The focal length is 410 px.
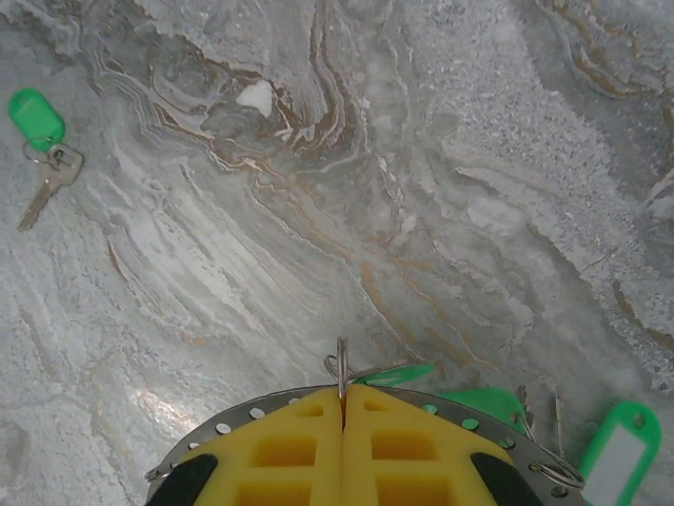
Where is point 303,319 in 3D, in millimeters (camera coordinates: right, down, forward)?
(-16, 30, 187)

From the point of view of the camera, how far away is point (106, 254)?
8.38 inches

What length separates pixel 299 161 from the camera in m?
0.203

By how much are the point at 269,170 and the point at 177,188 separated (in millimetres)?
50

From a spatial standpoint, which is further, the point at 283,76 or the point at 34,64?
the point at 34,64

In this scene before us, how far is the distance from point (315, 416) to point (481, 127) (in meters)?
0.161

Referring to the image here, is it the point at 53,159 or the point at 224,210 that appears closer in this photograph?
the point at 224,210

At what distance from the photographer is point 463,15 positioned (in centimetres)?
20.3

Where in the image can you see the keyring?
(342, 369)

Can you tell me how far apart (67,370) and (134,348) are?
3.8cm

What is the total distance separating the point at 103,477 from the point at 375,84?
22.8cm

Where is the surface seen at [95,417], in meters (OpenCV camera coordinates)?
(-0.117, 0.079, 0.196)

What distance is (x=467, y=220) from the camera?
0.600ft

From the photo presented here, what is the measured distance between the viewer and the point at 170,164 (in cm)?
21.7

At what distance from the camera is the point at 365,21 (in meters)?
0.213

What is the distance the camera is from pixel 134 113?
0.746 feet

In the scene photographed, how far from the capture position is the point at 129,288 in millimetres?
207

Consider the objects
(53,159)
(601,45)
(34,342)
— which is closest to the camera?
(601,45)
